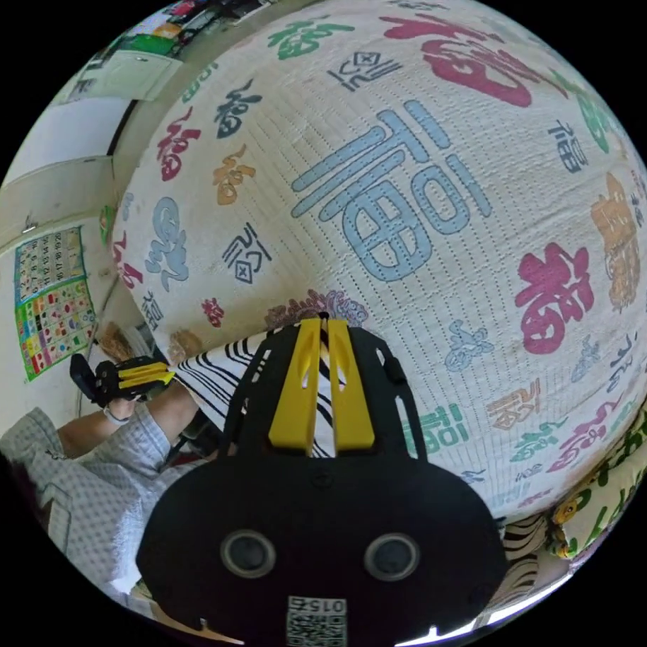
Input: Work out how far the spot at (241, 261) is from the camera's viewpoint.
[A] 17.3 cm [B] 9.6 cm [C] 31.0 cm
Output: [A] 17.3 cm
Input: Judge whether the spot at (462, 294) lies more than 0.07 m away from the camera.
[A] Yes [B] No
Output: [A] Yes
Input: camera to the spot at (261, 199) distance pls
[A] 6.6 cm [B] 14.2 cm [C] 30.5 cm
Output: [B] 14.2 cm
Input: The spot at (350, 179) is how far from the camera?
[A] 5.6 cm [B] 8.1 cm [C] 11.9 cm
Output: [C] 11.9 cm
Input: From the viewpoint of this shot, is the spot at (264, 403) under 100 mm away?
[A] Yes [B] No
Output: [A] Yes
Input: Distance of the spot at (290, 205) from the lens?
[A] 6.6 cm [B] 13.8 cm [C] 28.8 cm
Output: [B] 13.8 cm
